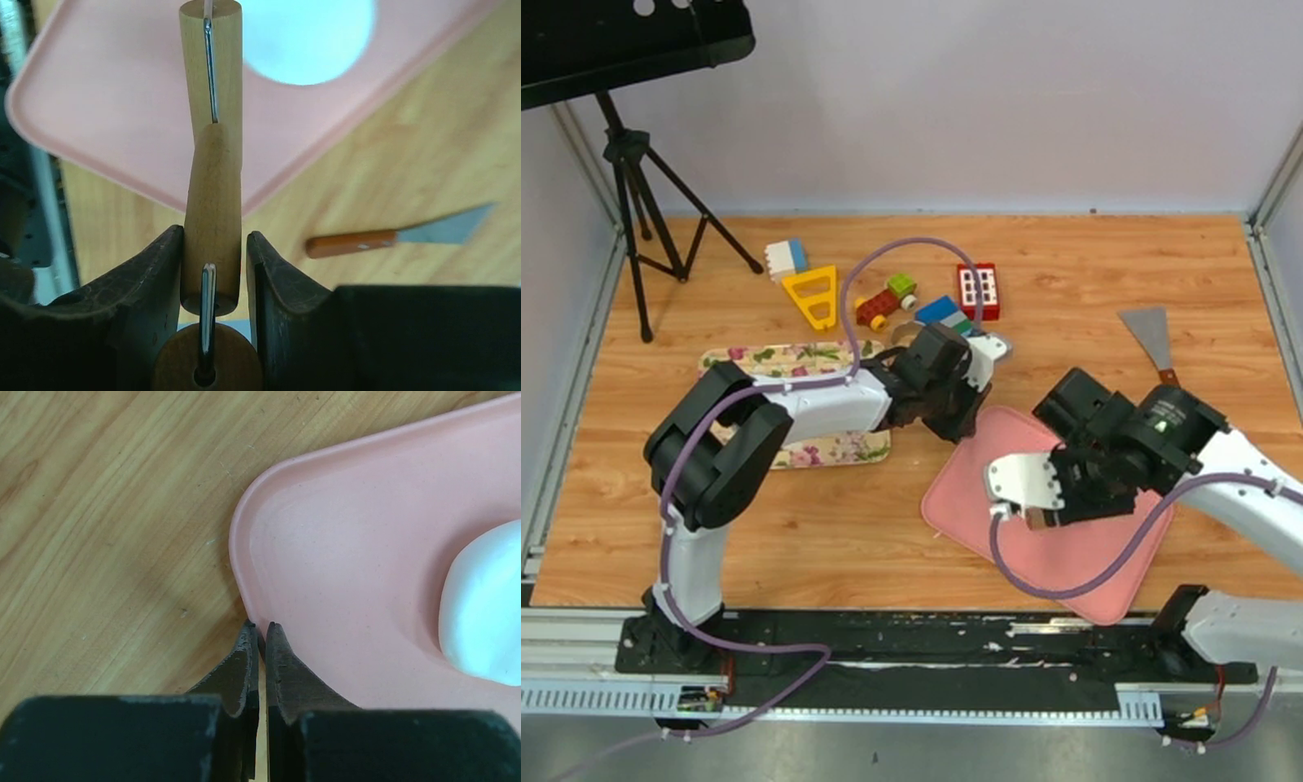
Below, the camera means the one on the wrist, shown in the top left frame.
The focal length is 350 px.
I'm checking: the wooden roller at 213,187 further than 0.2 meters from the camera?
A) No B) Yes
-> A
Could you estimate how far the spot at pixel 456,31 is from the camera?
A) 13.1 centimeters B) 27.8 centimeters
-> B
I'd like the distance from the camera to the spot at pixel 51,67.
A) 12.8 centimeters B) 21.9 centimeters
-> B
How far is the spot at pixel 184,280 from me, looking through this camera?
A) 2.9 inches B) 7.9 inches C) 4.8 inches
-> C
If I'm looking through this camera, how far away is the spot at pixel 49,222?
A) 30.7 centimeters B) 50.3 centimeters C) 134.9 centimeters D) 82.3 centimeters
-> A
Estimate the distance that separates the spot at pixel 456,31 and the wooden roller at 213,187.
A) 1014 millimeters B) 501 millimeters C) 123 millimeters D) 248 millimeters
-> D
